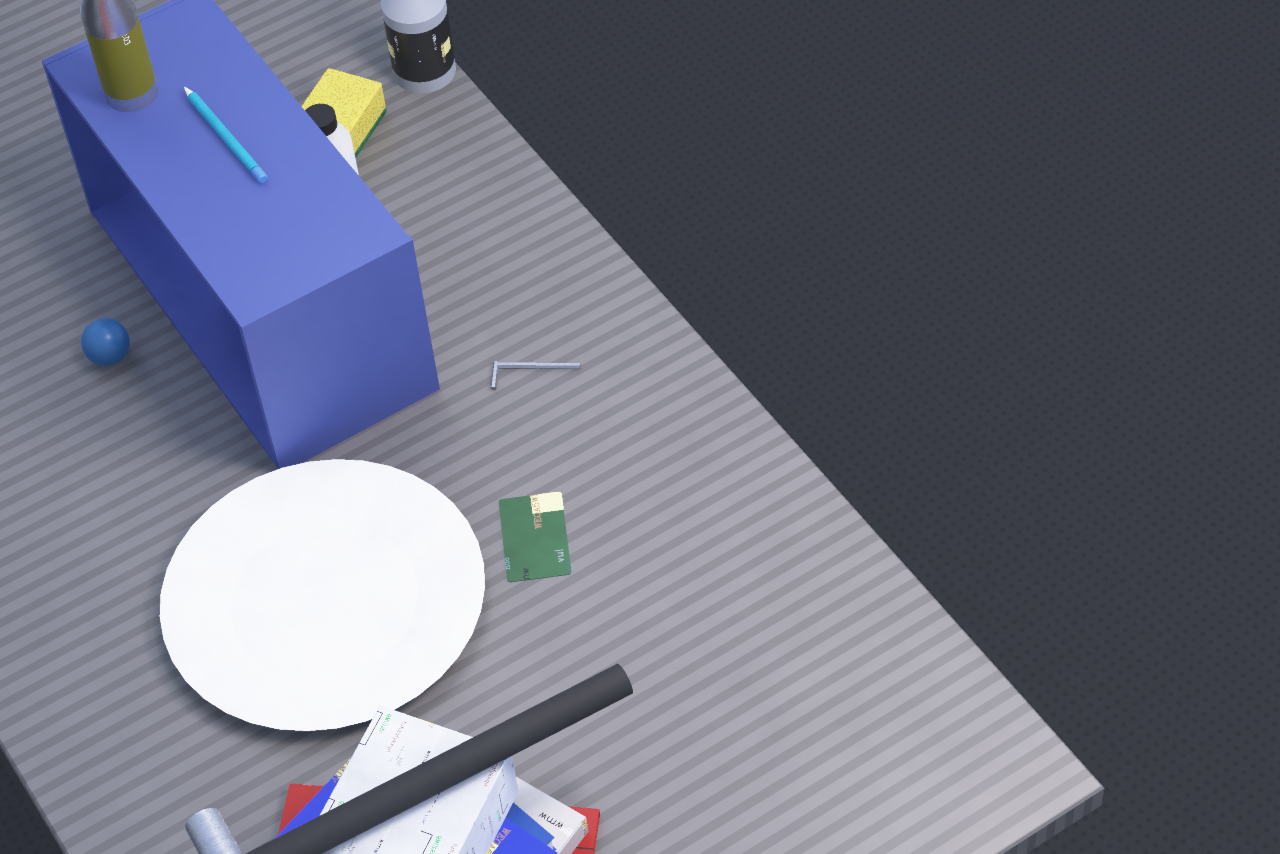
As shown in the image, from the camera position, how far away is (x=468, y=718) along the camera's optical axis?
2.146 metres

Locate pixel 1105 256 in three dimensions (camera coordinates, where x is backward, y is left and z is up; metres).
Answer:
(-3.535, -0.615, 0.225)

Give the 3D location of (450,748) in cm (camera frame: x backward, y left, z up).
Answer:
(-196.0, 13.9, -23.5)

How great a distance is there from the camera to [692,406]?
232.7 centimetres

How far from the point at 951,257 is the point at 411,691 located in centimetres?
158.5

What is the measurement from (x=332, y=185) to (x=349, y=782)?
1.796 ft

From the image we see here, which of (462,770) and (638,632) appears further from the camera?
(638,632)

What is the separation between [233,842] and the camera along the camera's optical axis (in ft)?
6.230

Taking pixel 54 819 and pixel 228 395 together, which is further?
pixel 228 395

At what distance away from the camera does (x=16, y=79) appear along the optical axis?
2.618m

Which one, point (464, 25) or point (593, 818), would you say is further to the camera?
point (464, 25)

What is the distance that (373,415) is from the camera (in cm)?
232.4

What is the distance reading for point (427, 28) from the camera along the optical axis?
2513mm

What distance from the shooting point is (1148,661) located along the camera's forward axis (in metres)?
3.151

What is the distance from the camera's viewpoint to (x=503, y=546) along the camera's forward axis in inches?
88.42

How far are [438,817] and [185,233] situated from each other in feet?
1.890

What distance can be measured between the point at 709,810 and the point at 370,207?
57.2 centimetres

